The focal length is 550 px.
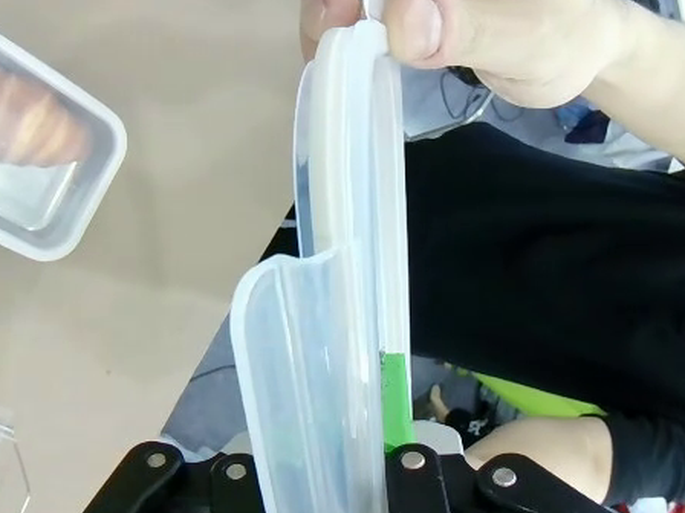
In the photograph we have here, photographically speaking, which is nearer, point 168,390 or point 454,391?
point 168,390

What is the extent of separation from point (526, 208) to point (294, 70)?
300 millimetres

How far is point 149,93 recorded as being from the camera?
0.481 meters

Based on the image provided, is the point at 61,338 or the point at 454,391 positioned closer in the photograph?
the point at 61,338

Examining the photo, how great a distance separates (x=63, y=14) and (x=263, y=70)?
22.0cm

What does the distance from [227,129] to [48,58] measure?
0.648 ft

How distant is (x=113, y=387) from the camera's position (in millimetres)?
524

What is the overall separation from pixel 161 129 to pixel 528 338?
0.441m

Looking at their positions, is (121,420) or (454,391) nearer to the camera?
(121,420)

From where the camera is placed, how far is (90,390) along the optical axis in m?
0.507

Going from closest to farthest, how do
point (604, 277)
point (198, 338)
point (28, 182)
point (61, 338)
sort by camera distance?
point (28, 182), point (61, 338), point (604, 277), point (198, 338)

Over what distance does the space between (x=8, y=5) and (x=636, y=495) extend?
71.5cm

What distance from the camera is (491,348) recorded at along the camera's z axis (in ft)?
2.045

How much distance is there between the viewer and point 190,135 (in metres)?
0.522

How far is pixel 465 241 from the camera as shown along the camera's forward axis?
25.37 inches

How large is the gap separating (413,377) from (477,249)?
1.882 m

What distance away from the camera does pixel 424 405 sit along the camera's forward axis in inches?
99.99

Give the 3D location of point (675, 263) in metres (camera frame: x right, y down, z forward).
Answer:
(0.333, 0.006, 0.490)

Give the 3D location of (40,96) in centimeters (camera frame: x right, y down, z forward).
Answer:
(-23.3, -12.3, 37.3)

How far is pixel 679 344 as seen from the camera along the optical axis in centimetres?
48.2

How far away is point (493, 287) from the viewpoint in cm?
61.8

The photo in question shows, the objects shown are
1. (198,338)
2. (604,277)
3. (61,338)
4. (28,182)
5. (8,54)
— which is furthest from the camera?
(198,338)

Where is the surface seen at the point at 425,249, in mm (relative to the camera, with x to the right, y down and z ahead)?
(102, -9, 678)
